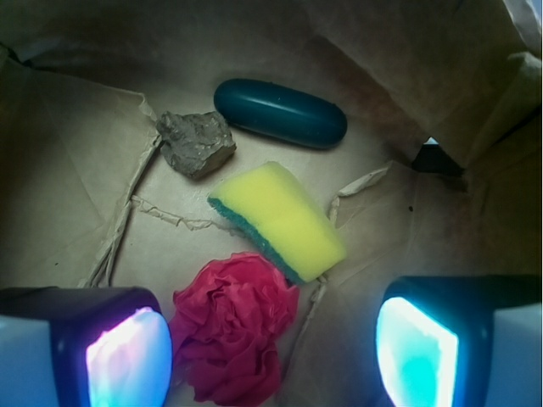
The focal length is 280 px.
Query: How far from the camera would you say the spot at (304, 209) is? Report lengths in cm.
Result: About 12.1 cm
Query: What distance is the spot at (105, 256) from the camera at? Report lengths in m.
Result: About 0.139 m
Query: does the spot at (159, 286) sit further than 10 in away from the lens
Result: No
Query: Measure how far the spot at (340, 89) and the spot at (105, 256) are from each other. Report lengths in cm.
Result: About 15.0 cm
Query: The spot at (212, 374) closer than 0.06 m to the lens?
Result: No
